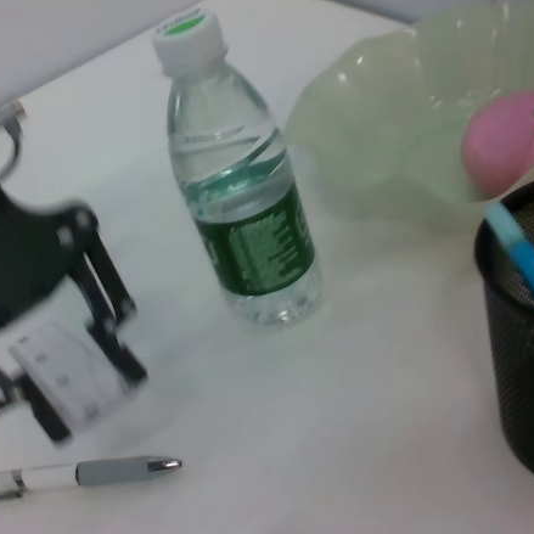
**Would you mind estimating how wide the bottle is in mm? No need to be exact.**
About 58 millimeters.

